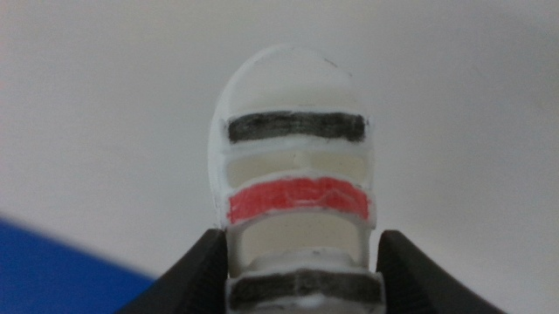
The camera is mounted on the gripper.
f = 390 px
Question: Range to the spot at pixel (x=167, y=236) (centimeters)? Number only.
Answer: 20.7

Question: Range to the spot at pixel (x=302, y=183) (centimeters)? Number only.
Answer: 10.3

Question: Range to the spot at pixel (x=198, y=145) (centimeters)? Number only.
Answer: 20.7

